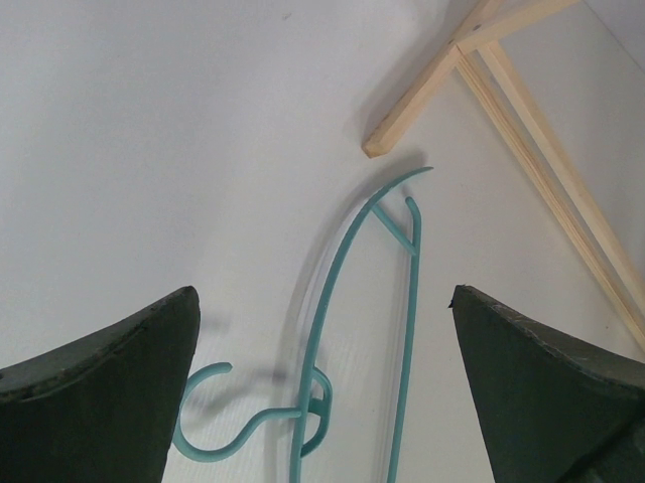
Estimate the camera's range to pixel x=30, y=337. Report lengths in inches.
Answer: Approximately 9 inches
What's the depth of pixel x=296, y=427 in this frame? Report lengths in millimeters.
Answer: Approximately 299 millimeters
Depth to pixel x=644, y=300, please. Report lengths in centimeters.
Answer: Approximately 49 centimeters
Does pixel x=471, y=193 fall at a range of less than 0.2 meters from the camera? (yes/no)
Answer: No
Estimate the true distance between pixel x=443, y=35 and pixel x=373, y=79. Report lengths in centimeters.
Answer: Approximately 10 centimeters
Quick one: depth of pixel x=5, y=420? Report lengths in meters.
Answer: Approximately 0.06 meters
